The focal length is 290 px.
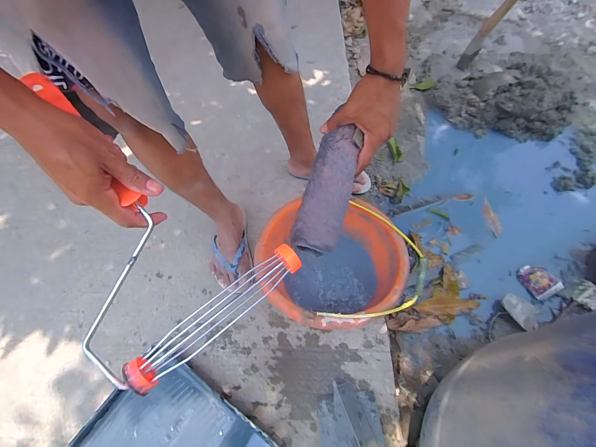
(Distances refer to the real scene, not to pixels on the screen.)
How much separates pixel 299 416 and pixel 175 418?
0.249 m

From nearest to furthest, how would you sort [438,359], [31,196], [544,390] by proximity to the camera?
[544,390] < [438,359] < [31,196]

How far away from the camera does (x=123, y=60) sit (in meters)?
0.394

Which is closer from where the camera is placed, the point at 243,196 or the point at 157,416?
the point at 157,416

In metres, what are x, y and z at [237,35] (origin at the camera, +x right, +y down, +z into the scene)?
(-0.104, -0.325, 0.505)

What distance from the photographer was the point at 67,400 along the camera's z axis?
2.069 ft

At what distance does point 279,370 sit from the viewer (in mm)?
643

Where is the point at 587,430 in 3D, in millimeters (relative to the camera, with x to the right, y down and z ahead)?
(230, 164, 231)

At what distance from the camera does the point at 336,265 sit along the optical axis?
668 mm

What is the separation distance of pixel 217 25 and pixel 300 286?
1.687 feet

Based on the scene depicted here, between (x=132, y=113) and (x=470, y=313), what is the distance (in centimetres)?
89.3

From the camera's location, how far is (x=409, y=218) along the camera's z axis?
3.176 ft

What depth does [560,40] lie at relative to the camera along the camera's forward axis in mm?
1396

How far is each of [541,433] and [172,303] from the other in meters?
0.715

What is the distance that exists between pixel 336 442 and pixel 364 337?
21.0cm

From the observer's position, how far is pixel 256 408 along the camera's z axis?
1.995ft

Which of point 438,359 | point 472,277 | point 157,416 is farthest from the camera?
point 472,277

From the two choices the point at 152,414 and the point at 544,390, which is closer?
the point at 544,390

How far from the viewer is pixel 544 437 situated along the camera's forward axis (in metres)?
0.268

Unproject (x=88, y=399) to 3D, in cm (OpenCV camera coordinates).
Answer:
(-45.4, 38.0, 63.2)

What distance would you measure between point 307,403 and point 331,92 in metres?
1.052

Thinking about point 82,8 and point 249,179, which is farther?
point 249,179

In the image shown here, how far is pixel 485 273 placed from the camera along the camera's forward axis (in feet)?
2.789
